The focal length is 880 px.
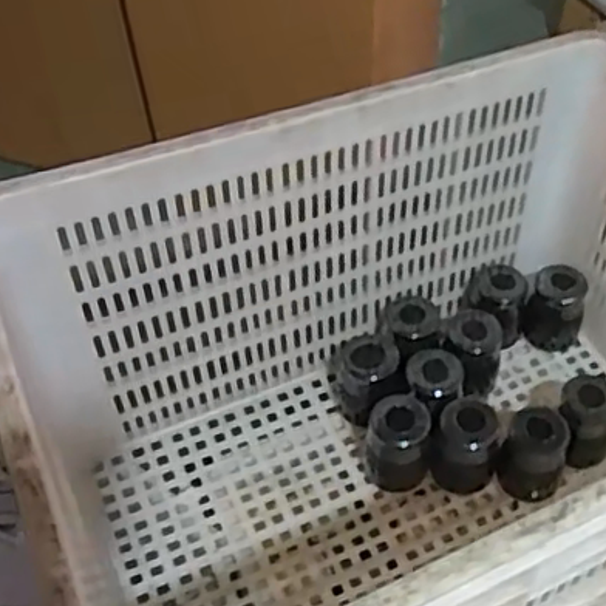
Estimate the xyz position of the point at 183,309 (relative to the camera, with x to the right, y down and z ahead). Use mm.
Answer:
(-111, 6, 848)

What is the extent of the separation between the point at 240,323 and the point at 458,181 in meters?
0.262

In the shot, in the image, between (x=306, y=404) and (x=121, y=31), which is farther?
(x=121, y=31)

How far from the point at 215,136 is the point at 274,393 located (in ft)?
1.140

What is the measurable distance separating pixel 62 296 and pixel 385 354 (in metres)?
0.325

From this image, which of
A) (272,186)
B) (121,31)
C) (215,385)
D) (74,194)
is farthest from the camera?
(121,31)

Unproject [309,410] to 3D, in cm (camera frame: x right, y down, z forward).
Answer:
(0.9, 11.7, 96.2)

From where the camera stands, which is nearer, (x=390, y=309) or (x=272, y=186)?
(x=272, y=186)

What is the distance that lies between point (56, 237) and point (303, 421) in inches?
13.77

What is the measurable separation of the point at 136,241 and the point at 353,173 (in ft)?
0.662

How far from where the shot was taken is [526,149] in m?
0.877

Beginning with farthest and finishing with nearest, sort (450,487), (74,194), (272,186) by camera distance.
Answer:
(450,487) → (272,186) → (74,194)

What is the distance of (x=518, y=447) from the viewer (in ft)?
2.724

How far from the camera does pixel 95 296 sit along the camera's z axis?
792 mm

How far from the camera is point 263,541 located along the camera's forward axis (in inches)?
33.93

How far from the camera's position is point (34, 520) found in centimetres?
50.6

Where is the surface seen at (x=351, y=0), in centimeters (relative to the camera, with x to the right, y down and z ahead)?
(8.4, -51.5, 149.1)

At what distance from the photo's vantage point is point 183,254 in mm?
802

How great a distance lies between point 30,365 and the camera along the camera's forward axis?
814 millimetres

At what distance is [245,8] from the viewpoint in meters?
1.558

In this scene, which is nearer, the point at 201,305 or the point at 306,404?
the point at 201,305

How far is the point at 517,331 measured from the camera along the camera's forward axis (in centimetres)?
99.8

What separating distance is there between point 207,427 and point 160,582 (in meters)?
0.171
